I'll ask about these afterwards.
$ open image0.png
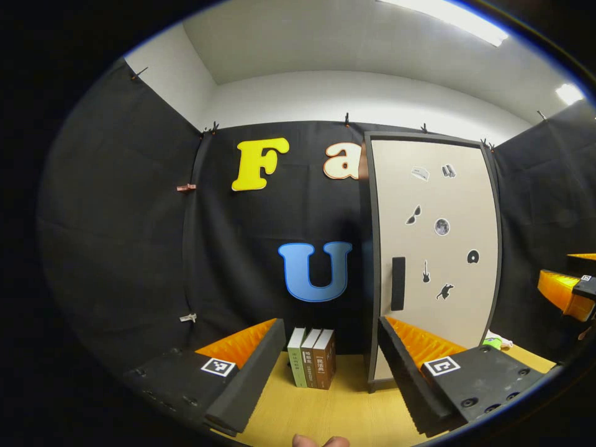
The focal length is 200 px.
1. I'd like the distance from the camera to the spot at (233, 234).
0.898 m.
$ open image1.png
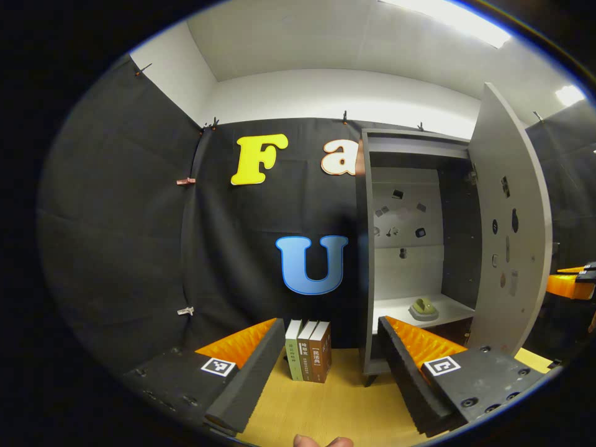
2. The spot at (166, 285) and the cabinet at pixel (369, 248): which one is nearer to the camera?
The cabinet at pixel (369, 248).
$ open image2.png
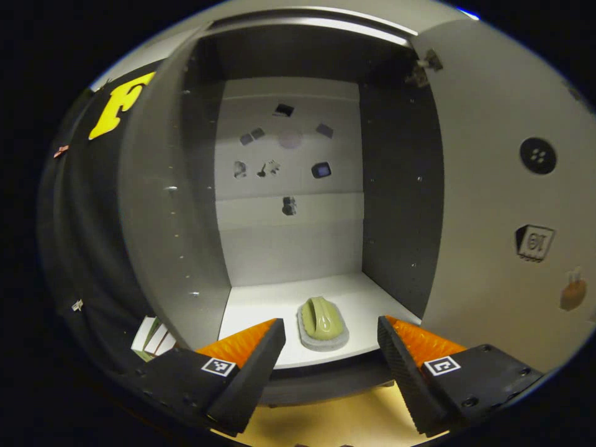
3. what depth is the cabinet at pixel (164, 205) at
0.200 m.
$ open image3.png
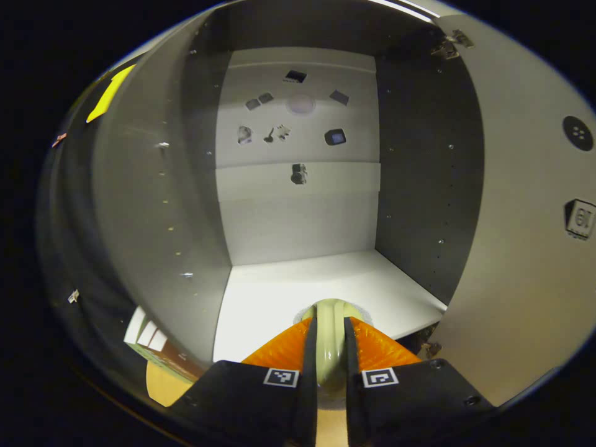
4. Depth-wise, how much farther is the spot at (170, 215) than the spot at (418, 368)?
0.138 m.
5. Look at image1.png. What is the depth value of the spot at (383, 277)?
0.722 m.
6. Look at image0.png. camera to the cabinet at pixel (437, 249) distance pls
0.390 m.
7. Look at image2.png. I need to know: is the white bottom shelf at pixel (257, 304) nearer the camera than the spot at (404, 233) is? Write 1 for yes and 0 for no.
0
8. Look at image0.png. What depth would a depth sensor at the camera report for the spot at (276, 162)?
0.952 m.
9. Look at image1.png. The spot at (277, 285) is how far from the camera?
0.890 m.
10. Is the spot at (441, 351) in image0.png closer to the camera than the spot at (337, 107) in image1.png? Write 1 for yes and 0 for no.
1
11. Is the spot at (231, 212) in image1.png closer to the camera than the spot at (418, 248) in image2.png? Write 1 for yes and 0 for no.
0
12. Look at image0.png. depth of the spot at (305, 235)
0.895 m.
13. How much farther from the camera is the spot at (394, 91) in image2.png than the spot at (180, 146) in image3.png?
0.083 m.
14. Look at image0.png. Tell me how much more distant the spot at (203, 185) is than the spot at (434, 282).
0.543 m.
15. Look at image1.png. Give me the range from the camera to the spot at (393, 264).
0.722 m.
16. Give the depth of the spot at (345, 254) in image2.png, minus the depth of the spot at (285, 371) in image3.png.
0.446 m.
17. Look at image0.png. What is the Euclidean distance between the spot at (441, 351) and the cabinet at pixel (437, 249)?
0.411 m.
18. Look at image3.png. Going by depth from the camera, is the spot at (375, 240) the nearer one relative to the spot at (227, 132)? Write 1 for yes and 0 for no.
0
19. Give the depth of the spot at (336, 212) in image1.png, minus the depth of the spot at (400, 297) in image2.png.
0.571 m.
